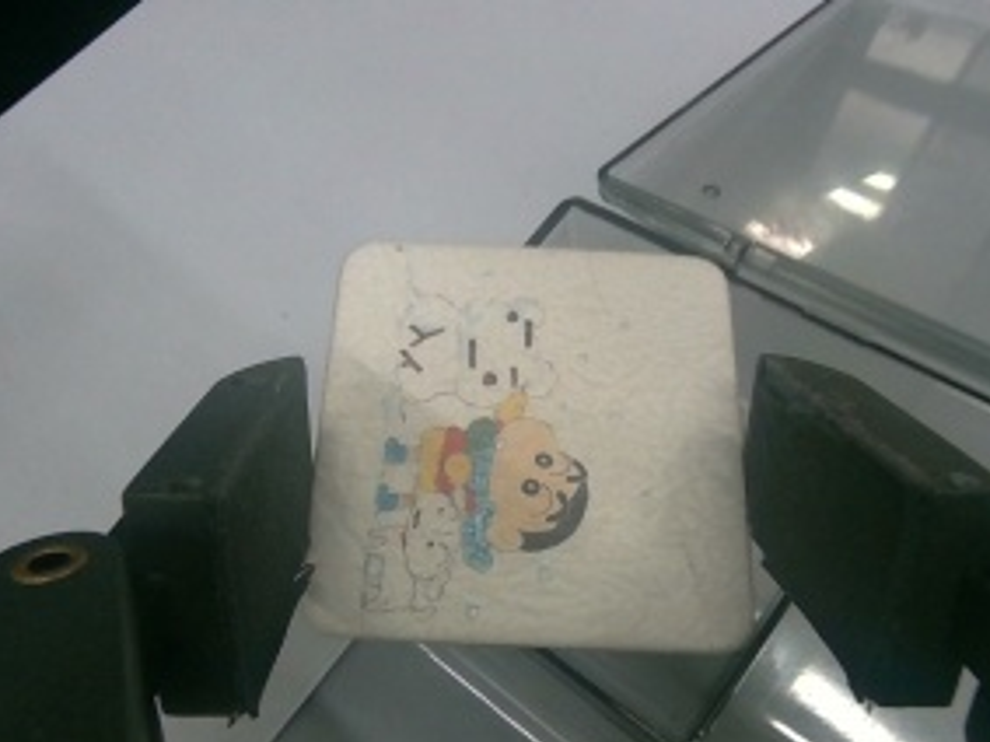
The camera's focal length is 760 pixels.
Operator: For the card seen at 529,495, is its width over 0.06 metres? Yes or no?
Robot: No
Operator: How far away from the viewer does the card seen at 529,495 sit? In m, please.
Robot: 0.087 metres
